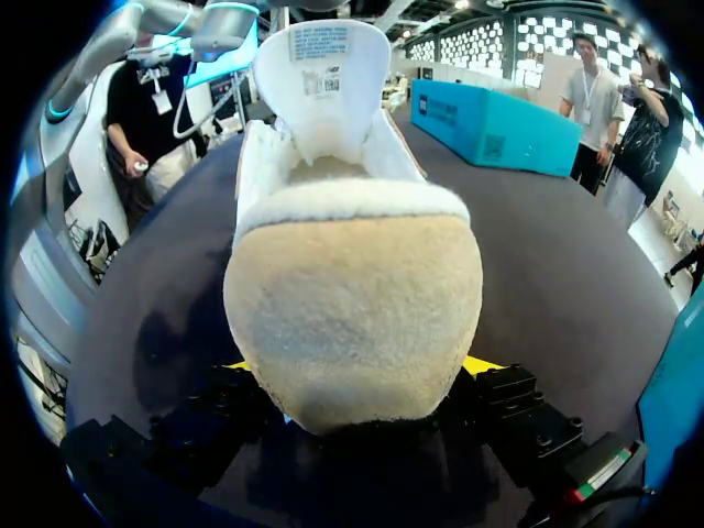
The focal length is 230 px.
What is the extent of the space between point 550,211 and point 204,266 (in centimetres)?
43.9

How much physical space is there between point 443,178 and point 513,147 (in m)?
0.174

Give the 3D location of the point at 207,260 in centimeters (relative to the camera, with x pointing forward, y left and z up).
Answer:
(19.8, 16.6, 1.1)

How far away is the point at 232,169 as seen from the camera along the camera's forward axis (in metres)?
0.382

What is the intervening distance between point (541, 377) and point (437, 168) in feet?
1.022

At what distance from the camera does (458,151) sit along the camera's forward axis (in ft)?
1.210

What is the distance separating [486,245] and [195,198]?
0.442m

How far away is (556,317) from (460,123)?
362 millimetres

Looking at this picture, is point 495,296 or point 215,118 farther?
point 215,118

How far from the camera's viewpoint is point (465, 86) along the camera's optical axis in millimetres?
273

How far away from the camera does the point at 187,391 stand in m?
0.109

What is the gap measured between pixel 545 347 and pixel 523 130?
1.206 feet

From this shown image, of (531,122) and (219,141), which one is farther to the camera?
(219,141)

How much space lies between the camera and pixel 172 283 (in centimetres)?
17.7

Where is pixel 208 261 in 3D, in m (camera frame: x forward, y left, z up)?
(0.197, 0.163, 0.009)

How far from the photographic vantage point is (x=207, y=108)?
2.726 metres

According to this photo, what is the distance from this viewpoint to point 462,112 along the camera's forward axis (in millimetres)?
313

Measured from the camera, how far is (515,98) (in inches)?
9.36

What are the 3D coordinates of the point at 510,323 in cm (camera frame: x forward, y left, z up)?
(14.2, -10.4, -3.9)

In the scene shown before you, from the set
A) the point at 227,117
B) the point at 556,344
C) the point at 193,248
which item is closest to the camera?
the point at 556,344

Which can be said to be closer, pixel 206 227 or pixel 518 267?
pixel 518 267

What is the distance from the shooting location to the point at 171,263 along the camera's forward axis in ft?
0.650

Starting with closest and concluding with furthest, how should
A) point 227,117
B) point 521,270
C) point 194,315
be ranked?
1. point 194,315
2. point 521,270
3. point 227,117
